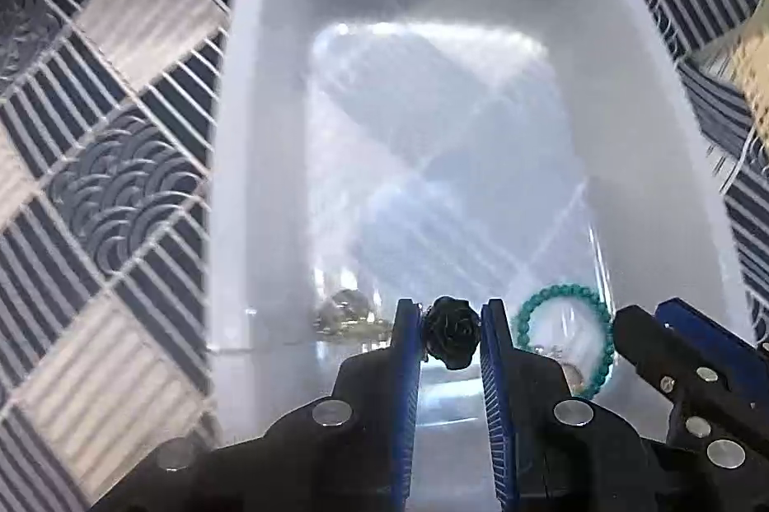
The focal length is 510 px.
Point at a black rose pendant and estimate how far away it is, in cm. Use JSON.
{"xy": [452, 341], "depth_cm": 12.0}
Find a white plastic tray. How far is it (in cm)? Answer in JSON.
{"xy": [278, 104], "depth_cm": 21.3}
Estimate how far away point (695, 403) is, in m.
0.113
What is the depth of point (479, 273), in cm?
24.2
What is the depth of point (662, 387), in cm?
13.6
